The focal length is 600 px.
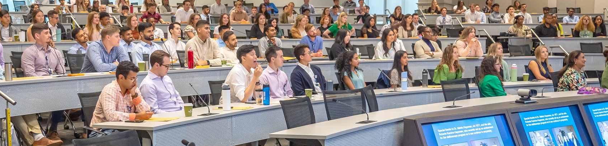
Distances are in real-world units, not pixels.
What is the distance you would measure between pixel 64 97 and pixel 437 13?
13.1 meters

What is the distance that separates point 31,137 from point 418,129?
3430mm

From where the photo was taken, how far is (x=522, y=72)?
401 inches

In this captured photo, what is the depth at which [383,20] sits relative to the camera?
16428 millimetres

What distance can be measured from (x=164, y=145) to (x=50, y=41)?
2852 mm

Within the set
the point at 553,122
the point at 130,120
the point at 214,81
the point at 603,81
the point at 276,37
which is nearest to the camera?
the point at 130,120

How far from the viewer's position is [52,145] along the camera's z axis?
5.22 meters

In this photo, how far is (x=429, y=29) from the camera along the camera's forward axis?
33.0 feet

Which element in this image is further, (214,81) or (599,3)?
(599,3)

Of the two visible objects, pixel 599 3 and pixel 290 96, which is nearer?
pixel 290 96

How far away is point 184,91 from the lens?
6762 millimetres

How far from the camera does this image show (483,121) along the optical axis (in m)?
4.41

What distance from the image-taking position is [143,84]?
16.1ft

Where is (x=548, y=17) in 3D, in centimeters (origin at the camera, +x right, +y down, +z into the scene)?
(501, -114, 1289)

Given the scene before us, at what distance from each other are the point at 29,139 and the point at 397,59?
13.5 feet

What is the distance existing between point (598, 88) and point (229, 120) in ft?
12.4

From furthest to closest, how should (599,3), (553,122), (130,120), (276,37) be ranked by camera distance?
(599,3) > (276,37) > (553,122) > (130,120)

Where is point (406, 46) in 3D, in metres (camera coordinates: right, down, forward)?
(1.89, -0.49, 11.42)

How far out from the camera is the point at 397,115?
4392 mm

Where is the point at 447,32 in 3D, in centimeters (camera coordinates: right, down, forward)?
(303, -86, 1313)

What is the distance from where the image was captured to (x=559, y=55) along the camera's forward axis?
11.2m

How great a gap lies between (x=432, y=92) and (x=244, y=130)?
2716mm

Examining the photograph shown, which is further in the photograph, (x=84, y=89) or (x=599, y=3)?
(x=599, y=3)
